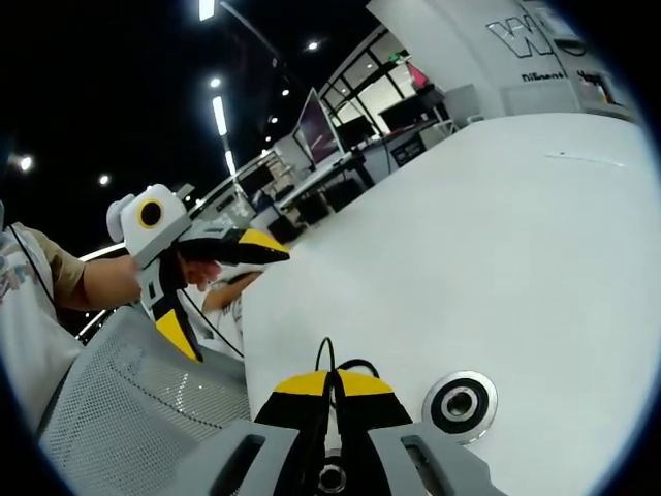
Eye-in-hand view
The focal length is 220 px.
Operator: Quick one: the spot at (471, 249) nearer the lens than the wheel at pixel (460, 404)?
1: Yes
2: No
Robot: 2
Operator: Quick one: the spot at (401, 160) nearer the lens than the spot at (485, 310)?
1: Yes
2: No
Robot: 2
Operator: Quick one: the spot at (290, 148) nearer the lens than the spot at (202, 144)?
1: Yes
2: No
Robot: 2
